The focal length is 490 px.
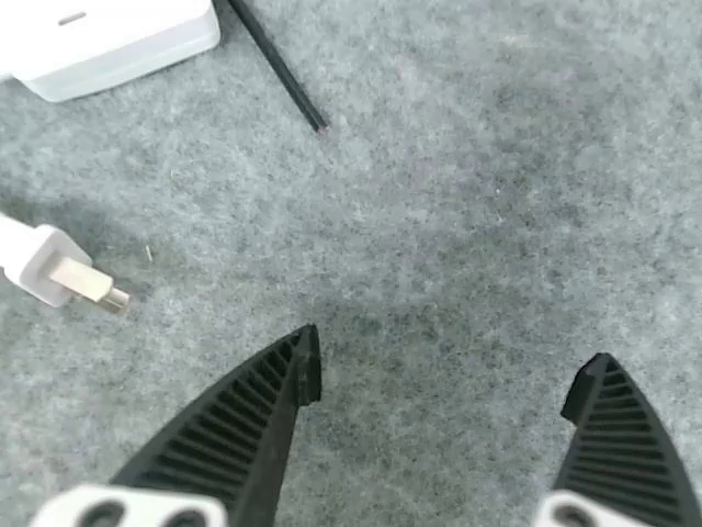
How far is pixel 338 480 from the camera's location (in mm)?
135

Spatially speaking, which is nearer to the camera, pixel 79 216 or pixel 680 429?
pixel 79 216

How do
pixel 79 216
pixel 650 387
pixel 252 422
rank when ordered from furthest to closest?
pixel 650 387 > pixel 79 216 > pixel 252 422

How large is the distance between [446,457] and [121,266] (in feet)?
0.34

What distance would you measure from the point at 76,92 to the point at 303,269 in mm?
75

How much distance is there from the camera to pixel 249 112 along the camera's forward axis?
0.14m

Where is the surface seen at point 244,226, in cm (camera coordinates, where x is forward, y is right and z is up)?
(13.6, -3.2, 1.0)

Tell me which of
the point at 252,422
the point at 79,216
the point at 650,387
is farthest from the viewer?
the point at 650,387

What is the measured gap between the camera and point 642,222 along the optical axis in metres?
0.15

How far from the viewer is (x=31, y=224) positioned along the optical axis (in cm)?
12.8

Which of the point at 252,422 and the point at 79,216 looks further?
the point at 79,216

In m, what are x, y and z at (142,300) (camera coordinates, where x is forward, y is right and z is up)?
(0.131, -0.058, -0.010)

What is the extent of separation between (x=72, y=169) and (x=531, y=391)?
0.460 feet

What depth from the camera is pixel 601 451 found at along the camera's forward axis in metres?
0.09

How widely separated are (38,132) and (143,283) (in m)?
0.05

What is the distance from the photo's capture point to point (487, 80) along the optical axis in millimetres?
149

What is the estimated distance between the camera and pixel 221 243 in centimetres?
13.5

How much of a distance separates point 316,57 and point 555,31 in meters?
0.07

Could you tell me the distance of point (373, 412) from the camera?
0.450 feet

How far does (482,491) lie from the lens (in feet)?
0.46

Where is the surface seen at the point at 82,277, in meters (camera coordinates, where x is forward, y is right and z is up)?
(0.112, -0.063, -0.003)

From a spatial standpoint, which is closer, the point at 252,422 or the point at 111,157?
the point at 252,422

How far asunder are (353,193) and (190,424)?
7.8cm
